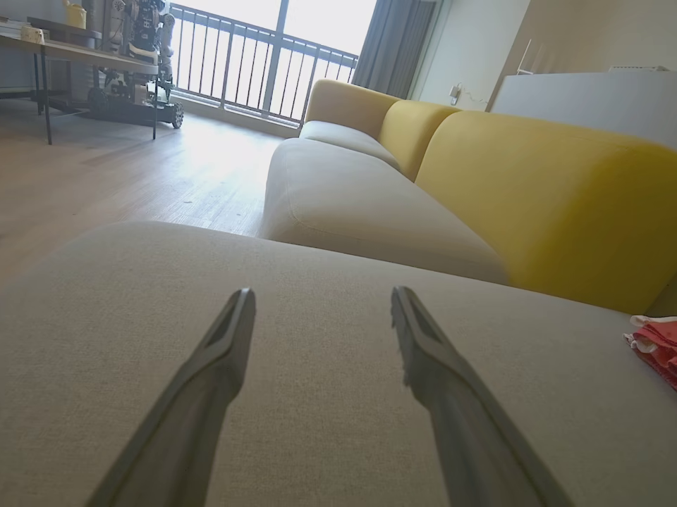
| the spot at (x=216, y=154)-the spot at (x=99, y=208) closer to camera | spot at (x=99, y=208) |
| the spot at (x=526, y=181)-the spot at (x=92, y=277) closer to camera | spot at (x=92, y=277) |
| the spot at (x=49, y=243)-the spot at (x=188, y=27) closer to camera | spot at (x=49, y=243) |
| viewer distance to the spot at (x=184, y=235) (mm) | 465 |
